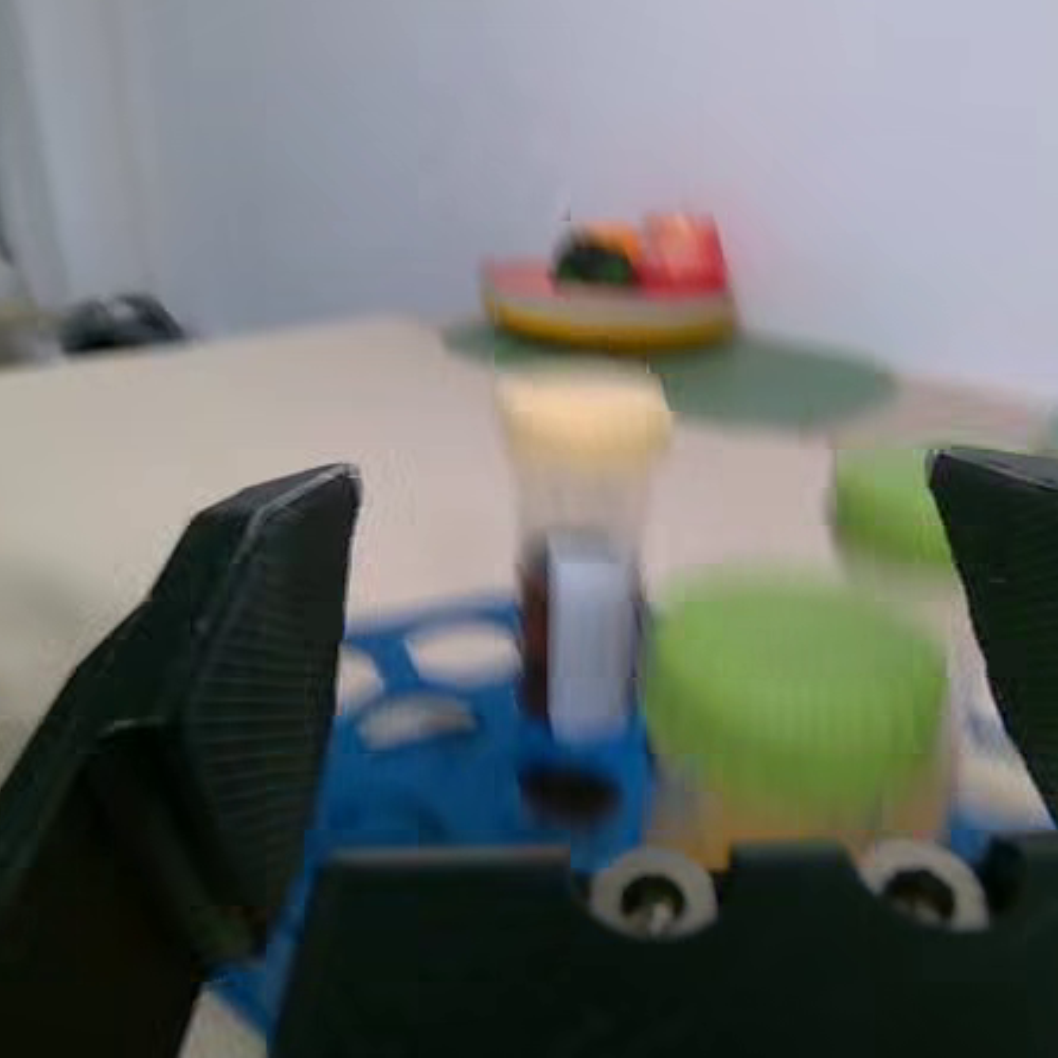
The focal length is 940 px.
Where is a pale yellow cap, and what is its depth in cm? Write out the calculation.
Position in the image: (567, 414)
Edges: (502, 417), (671, 417)
Apparent size = 671 - 502 = 169 px
Physical size ~ 3.4 cm
Distance = focal length * physical size / apparent size = 940 * 3.4 / 169 = 18.9 cm
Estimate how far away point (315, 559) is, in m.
0.088
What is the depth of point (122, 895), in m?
0.061
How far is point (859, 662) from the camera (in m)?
0.102
